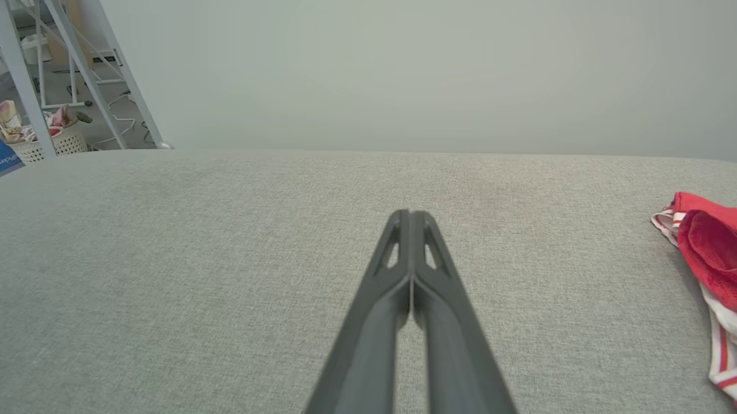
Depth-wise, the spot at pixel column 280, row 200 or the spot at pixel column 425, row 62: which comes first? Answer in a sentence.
The spot at pixel column 280, row 200 is nearer the lens.

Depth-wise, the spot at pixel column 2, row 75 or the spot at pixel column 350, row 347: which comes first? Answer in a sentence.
The spot at pixel column 350, row 347 is nearer the lens.

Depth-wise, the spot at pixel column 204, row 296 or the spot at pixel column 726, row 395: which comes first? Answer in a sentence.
The spot at pixel column 726, row 395 is nearer the lens.

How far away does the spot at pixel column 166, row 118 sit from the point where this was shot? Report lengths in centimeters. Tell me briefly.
83.0 cm, roughly.

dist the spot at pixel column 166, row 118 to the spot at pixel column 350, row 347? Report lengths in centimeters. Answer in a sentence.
The distance is about 91.1 cm.

